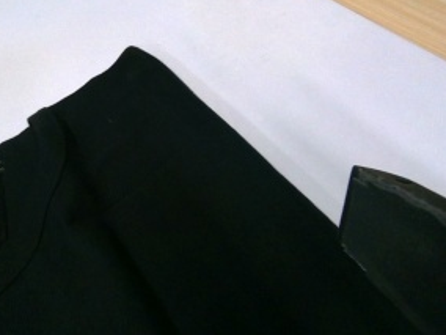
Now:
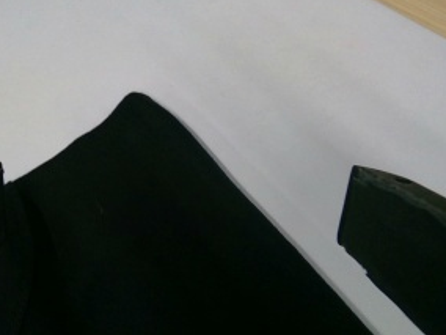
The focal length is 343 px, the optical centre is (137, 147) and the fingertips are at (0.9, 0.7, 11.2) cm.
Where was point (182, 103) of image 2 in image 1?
[167, 53]
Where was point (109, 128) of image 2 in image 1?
[113, 72]
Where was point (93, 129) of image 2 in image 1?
[101, 73]
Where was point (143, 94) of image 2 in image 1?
[139, 48]
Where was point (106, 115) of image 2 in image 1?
[111, 63]
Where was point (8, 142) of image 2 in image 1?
[41, 85]
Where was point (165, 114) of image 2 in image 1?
[156, 61]
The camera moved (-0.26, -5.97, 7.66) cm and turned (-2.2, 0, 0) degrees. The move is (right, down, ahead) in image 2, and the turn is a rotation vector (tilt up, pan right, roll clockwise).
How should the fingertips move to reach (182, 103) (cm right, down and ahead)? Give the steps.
Same point in image 1: (167, 53)
Lens distortion: small
Without the rotation = (167, 53) rotated by (2.2, 0, 0) degrees = (167, 39)
Shift in y = 39 - 103 = -64 px
Pixels from centre = 39 - 147 = -108 px
Depth = (focal length × move down - pixels from centre × move ahead) / shift = (343 × (-5.97) - (-108) × 7.66) / (-64) = (-2047.71 - (-827.28)) / (-64) = -1220.43 / (-64) = 19.1 cm
Right of the camera = (x - centre x) × depth / focal length = (182 - 137) × 19.1 / 343 = 2.5 cm
Down from the camera = (y - centre y) × depth / focal length = (103 - 147) × 19.1 / 343 = -2.5 cm
Offset = (right, down, depth) - fingertips = (2.5, -2.5, 19.1) - (0.9, 0.7, 11.2) = (1.6, -3.2, 7.9) cm
Between the fingers? no
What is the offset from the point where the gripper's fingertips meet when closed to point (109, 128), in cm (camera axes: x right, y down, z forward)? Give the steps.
Same point in image 1: (113, 72)
Lens distortion: small
Without the rotation = (113, 72) rotated by (2.2, 0, 0) degrees = (113, 58)
Shift in y = 58 - 128 = -70 px
Pixels from centre = 58 - 147 = -89 px
Depth = (focal length × move down - pixels from centre × move ahead) / shift = (343 × (-5.97) - (-89) × 7.66) / (-70) = (-2047.71 - (-681.74)) / (-70) = -1365.97 / (-70) = 19.5 cm
Right of the camera = (x - centre x) × depth / focal length = (109 - 137) × 19.5 / 343 = -1.6 cm
Down from the camera = (y - centre y) × depth / focal length = (128 - 147) × 19.5 / 343 = -1.1 cm
Offset = (right, down, depth) - fingertips = (-1.6, -1.1, 19.5) - (0.9, 0.7, 11.2) = (-2.5, -1.8, 8.3) cm
Between the fingers? no
